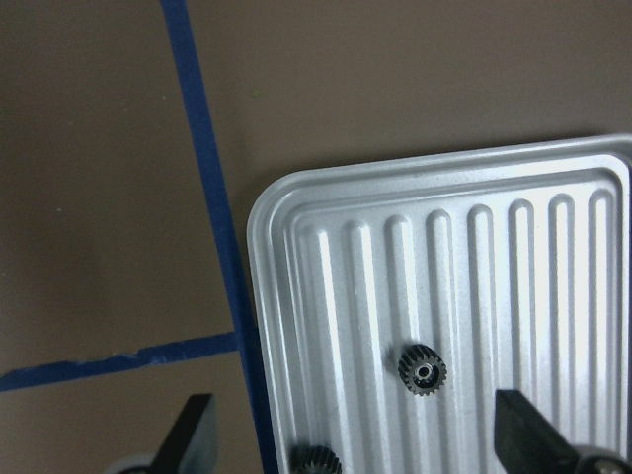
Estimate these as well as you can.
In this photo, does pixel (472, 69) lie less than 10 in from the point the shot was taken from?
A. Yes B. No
A
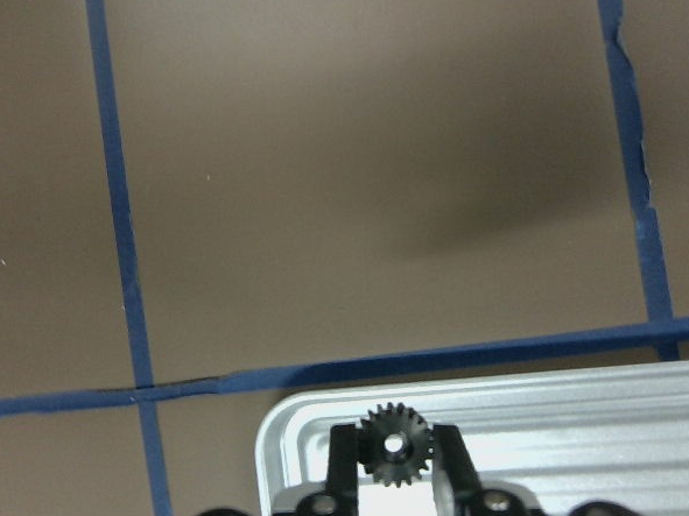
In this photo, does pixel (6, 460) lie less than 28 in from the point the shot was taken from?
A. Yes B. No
A
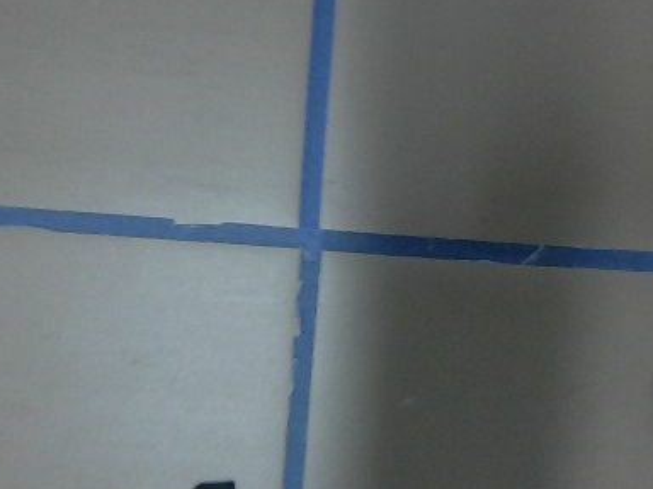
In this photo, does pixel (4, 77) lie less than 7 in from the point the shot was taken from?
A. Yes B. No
B
